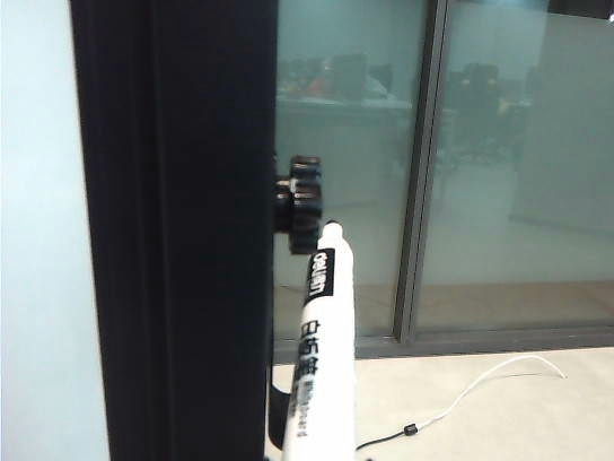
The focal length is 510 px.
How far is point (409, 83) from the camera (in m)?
1.484
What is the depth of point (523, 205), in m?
1.709
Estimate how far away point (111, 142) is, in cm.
9.5
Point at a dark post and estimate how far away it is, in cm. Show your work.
Pixel: (181, 271)
Edges: (94, 271), (271, 271)
Size in pixels = 271 - 94 = 177 px
Real size: about 3.6 cm
Depth = focal length * real size / size in pixels = 510 * 3.6 / 177 = 10.4 cm
